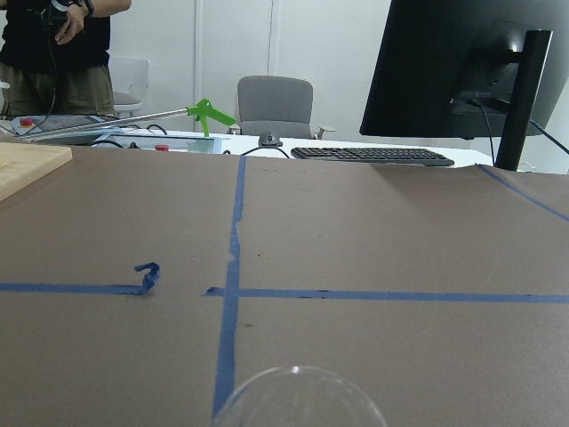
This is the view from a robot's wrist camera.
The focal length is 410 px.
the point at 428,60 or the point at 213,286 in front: the point at 213,286
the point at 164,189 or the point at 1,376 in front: the point at 1,376
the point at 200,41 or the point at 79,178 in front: the point at 79,178
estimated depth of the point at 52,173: 0.51 m
